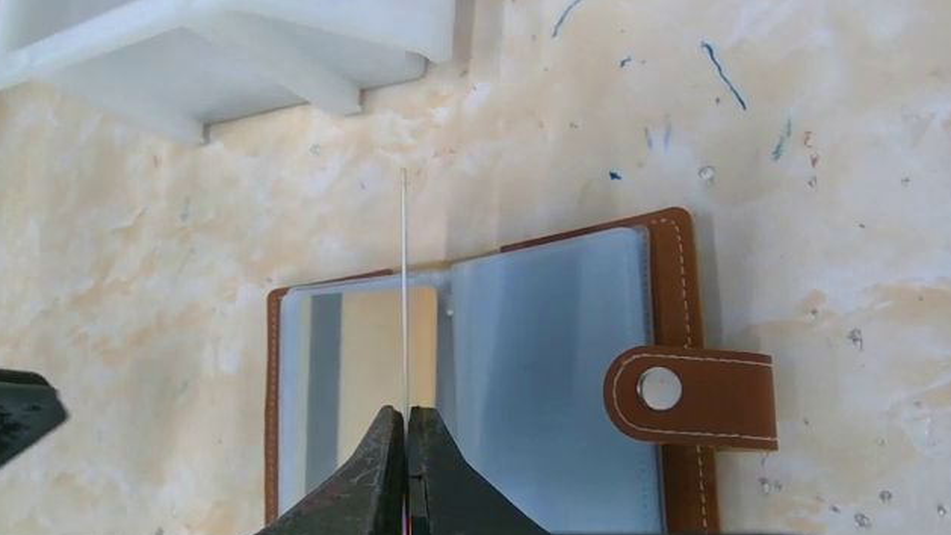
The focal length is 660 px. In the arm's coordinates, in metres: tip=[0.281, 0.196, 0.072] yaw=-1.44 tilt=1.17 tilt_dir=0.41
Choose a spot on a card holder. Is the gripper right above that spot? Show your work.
Card holder: pixel (720, 414)
Going straight down, the gripper lands at: (505, 431)
Gap right in the image ≈ 0.061 m
Gap up in the image ≈ 0.000 m
Image right, in the arm's axes = (cos(yaw), sin(yaw)) = (cos(-1.44), sin(-1.44)) = (0.130, -0.991)
Image up, in the arm's axes = (-sin(yaw), cos(yaw)) = (0.991, 0.130)
Move = gap right × image right + gap up × image up = 0.061 × (0.130, -0.991) + 0.000 × (0.991, 0.130) = (0.008, -0.060) m
Goal = tip + move = (0.281, 0.196) + (0.008, -0.060) = (0.289, 0.136) m
Distance to move = √(0.008² + (-0.060)²) = 0.061 m
Lined up (within 0.02 m)? 0.061 ≥ 0.02, so no
